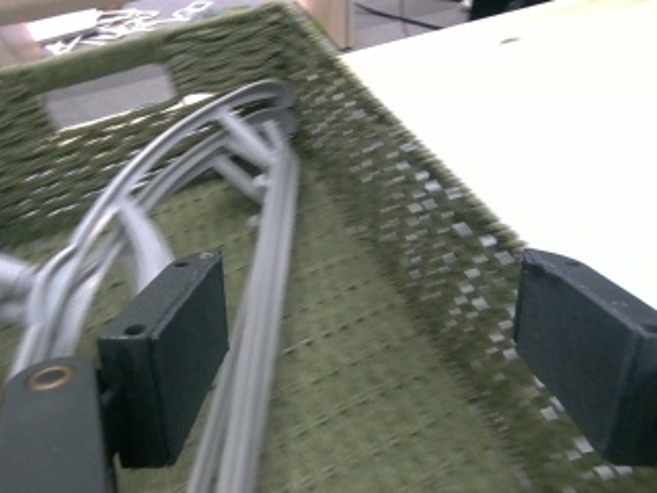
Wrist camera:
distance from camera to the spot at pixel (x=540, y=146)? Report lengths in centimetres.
roughly 37.9 centimetres
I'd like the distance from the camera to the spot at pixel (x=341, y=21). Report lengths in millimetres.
roughly 1688 millimetres
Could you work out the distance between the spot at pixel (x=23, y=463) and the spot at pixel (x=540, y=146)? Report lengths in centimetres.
roughly 41.0 centimetres
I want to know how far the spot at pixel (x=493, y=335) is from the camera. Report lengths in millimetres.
roughly 204 millimetres
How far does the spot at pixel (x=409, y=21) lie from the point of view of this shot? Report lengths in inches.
roughly 72.4 inches
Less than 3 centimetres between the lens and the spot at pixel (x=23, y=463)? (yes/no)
no
